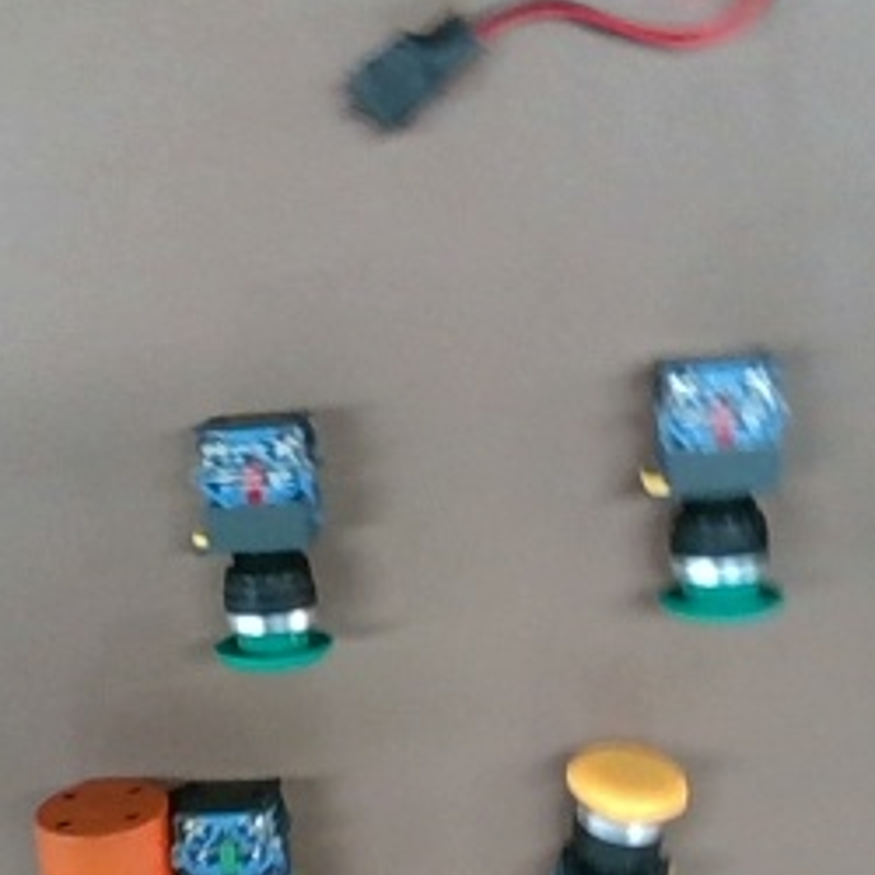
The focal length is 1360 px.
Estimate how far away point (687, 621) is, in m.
0.435
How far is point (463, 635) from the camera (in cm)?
44.4
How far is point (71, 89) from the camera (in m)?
0.405
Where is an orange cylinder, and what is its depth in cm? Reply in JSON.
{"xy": [103, 831], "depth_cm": 44.0}
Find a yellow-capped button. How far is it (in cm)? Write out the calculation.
Pixel: (624, 778)
Edge pixels: (568, 784), (687, 784)
Apparent span = 687 - 568 = 119 px
Real span: about 3.8 cm
Depth = focal length * real span / apparent span = 1360 * 3.8 / 119 = 43.4 cm
